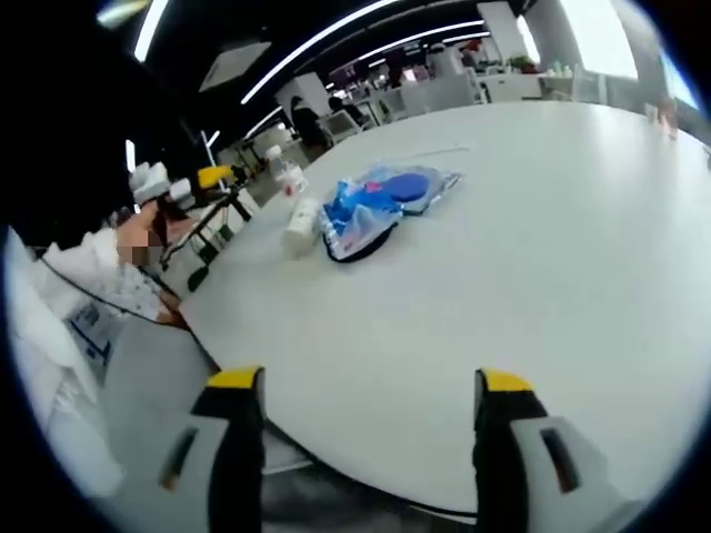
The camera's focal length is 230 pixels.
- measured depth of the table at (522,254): 19.6 centimetres.
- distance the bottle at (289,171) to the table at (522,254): 43.2 centimetres.
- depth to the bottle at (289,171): 42.9 centimetres.
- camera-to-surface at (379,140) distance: 77.9 centimetres.
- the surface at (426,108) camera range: 110.8 centimetres.
